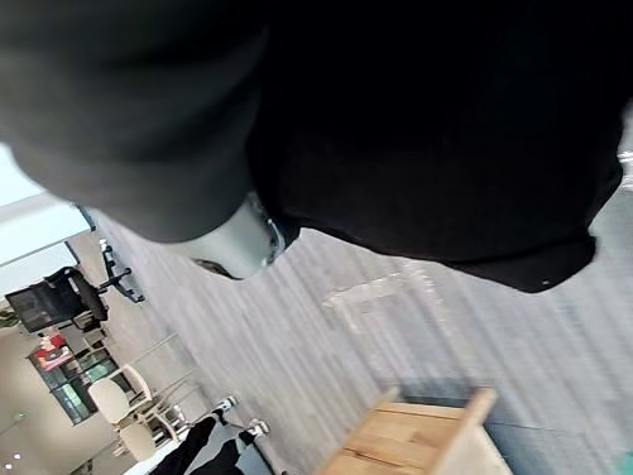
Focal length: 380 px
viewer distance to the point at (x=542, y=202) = 12.4cm
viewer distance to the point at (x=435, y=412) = 100.4cm
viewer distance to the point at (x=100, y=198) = 10.8cm
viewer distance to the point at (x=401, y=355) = 113.2cm
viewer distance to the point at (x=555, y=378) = 80.5cm
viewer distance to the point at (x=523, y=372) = 85.3cm
